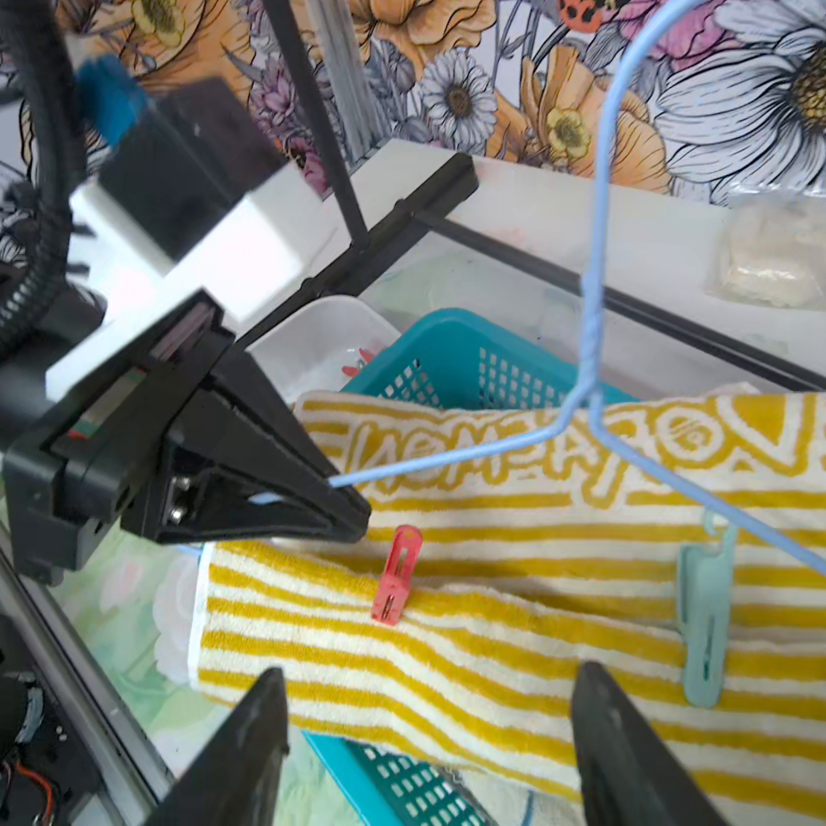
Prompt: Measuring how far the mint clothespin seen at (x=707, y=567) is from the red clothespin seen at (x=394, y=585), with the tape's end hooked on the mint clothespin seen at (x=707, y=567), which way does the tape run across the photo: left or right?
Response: left

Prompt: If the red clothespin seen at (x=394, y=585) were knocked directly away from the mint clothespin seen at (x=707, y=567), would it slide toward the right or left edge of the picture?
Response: left

